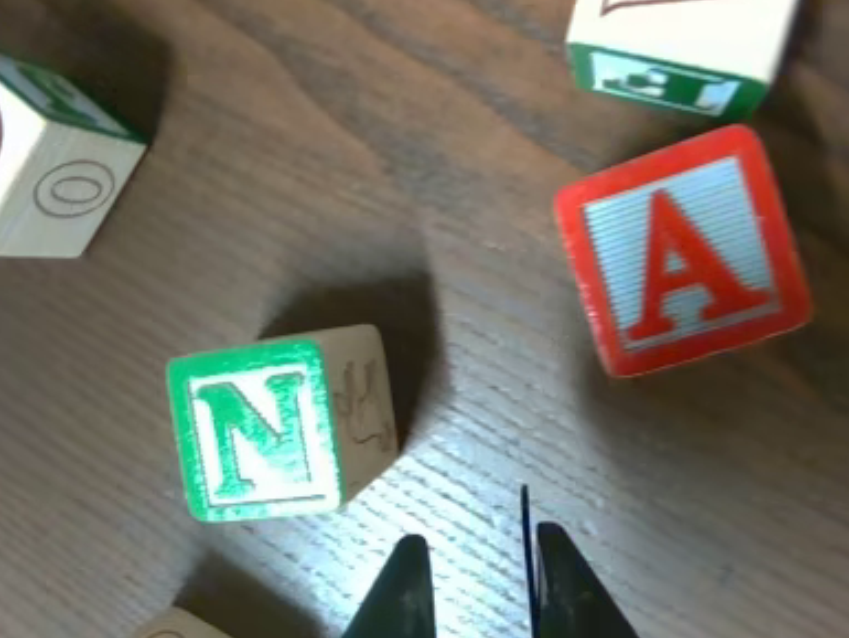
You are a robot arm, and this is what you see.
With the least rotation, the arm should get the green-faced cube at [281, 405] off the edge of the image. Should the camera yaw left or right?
right
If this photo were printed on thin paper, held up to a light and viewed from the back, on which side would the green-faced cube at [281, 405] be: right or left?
right
